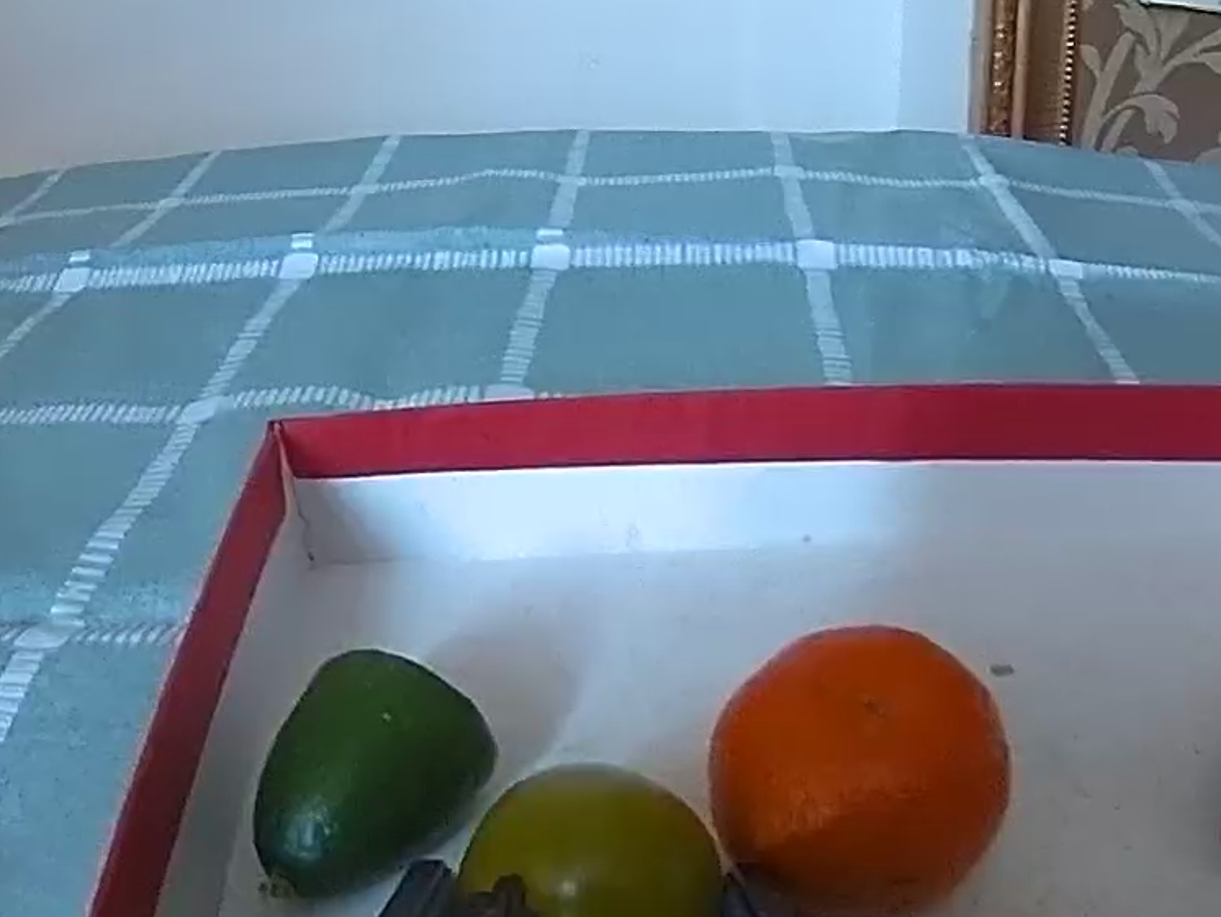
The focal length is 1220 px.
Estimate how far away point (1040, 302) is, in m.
0.370
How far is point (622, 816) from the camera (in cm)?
14.2
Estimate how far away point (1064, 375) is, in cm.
33.0
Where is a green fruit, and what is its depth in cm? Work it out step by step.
Location: (377, 757)
Edge pixels: (276, 892), (437, 677)
Size in pixels = sqrt((437 - 276)**2 + (892 - 677)**2) = 269 px
Real size ~ 4.0 cm
Distance = focal length * real size / size in pixels = 1220 * 4.0 / 269 = 18.1 cm
